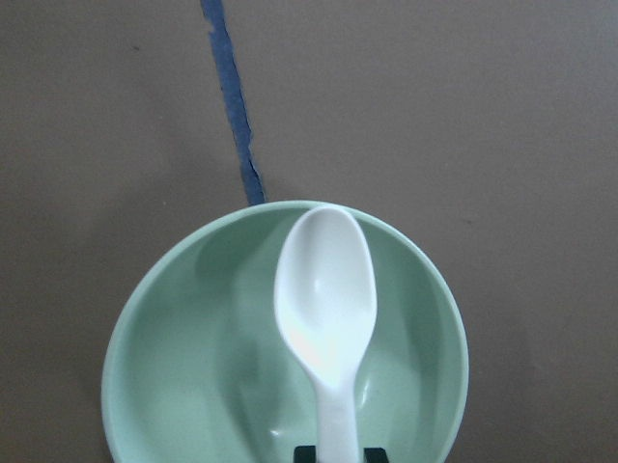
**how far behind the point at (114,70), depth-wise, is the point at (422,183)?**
About 33mm

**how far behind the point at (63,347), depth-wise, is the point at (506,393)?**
About 47mm

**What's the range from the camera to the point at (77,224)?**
About 199mm

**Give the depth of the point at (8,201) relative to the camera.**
About 193mm

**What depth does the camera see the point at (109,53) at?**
About 199mm

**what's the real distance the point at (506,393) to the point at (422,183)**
About 125mm

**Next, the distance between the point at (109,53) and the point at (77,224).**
About 77mm

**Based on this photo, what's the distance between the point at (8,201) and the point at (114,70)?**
About 73mm

